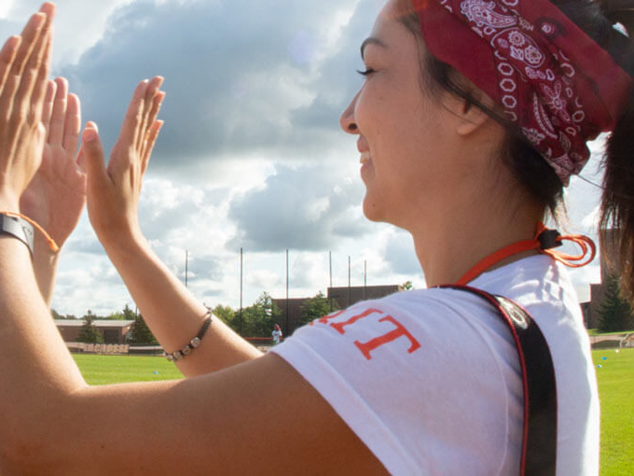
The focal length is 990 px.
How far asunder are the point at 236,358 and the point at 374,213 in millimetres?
576

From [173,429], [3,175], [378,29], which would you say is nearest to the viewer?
[173,429]

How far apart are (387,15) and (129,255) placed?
2.92ft

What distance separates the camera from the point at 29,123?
1834 mm

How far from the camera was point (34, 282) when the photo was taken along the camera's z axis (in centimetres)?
164

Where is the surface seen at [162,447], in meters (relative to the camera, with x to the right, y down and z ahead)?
(-0.23, 0.31, 1.47)

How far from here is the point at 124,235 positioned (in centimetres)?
252

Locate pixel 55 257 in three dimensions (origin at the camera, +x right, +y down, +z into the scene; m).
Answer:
(-0.58, 0.04, 2.15)

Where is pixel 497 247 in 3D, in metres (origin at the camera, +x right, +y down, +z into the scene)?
(0.32, 0.02, 1.98)

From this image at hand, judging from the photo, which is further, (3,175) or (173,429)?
(3,175)

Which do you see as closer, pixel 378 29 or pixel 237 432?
pixel 237 432

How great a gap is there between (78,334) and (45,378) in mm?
68246

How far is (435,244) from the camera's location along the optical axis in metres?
2.06

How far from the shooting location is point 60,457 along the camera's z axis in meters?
1.44

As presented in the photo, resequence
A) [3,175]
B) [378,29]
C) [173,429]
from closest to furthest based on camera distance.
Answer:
[173,429] < [3,175] < [378,29]

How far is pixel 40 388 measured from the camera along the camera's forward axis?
1452 millimetres

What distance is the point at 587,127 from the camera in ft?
6.62

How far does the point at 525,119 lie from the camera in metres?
1.92

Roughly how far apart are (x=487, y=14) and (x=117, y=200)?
103 centimetres

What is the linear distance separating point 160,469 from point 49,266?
2.35ft

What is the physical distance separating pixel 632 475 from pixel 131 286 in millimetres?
11509

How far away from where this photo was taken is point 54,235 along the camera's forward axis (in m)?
2.34
